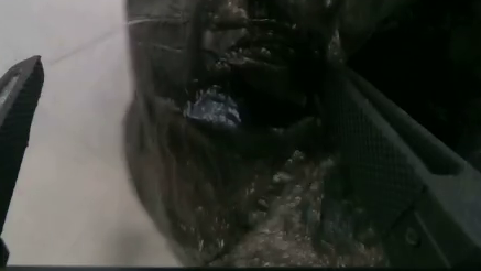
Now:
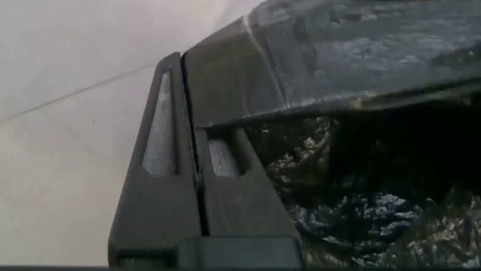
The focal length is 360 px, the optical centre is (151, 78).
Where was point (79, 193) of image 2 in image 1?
[48, 163]
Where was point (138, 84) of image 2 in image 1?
[91, 56]
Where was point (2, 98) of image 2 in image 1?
out of view
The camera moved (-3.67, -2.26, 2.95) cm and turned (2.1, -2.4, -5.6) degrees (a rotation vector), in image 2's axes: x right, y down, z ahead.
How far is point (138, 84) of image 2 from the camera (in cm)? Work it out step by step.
Same point in image 1: (91, 56)
Lens distortion: small
Without the rotation = (91, 56) rotated by (-2.1, 2.4, 5.6) degrees = (108, 64)
Disparity in x = 108 − 138 = -30 px
Pixels from centre = 108 − 151 = -43 px
Depth = (focal length × move right − pixels from centre × move ahead) ÷ disparity = (360 × (-3.67) − (-43) × 2.95) ÷ (-30) = (-1321.2 − (-126.85)) ÷ (-30) = -1194.35 ÷ (-30) = 39.8 cm
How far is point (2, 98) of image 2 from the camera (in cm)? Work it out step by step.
Same point in image 1: out of view, so can't triangulate
Depth ≈ 39.5 cm
